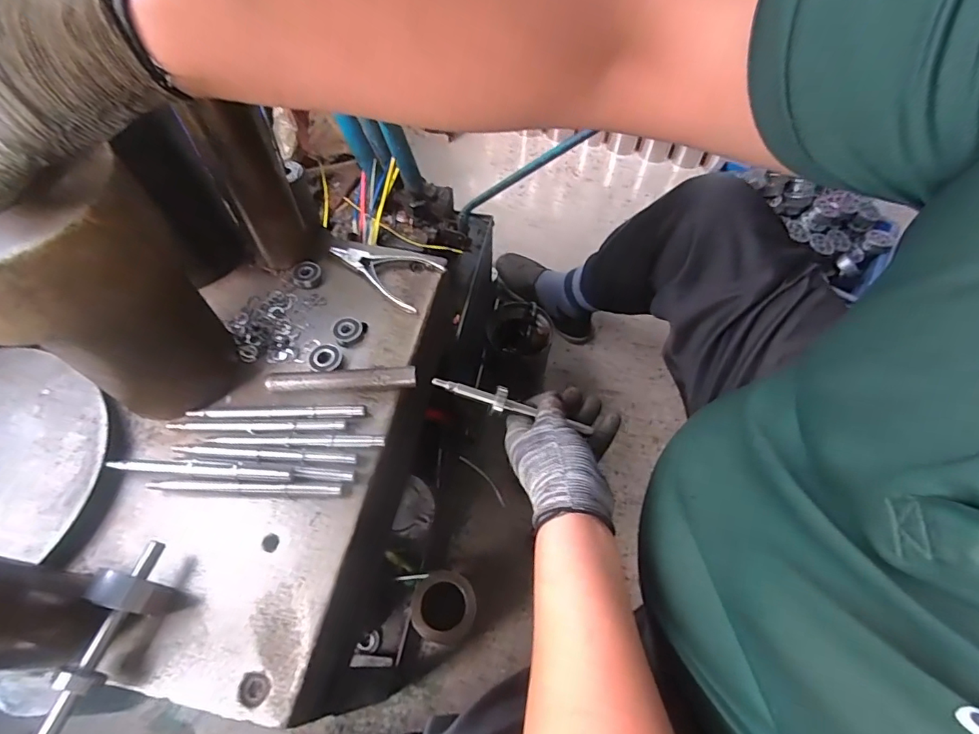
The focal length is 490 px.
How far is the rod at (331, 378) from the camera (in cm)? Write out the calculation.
Opposite edges: (264, 383), (416, 376)
True size across the view ≈ 14.7 cm
Size in the image = √((416 - 264)² + (383 - 376)²) = 152 px
Depth = focal length × true size / size in the image = 490 × 14.7 / 152 = 47.4 cm
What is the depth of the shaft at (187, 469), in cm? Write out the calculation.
Opposite edges: (106, 462), (291, 478)
True size across the view ≈ 16.2 cm
Size in the image = √((291 - 106)² + (478 - 462)²) = 186 px
Depth = focal length × true size / size in the image = 490 × 16.2 / 186 = 42.7 cm
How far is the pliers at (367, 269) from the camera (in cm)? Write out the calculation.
Opposite edges: (328, 250), (417, 311)
True size across the view ≈ 12.4 cm
Size in the image = √((417 - 328)² + (311 - 250)²) = 108 px
Depth = focal length × true size / size in the image = 490 × 12.4 / 108 = 56.3 cm
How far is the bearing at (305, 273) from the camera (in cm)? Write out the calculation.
Opposite edges: (291, 275), (322, 275)
True size across the view ≈ 3.5 cm
Size in the image = 322 - 291 = 31 px
Depth = focal length × true size / size in the image = 490 × 3.5 / 31 = 55.3 cm
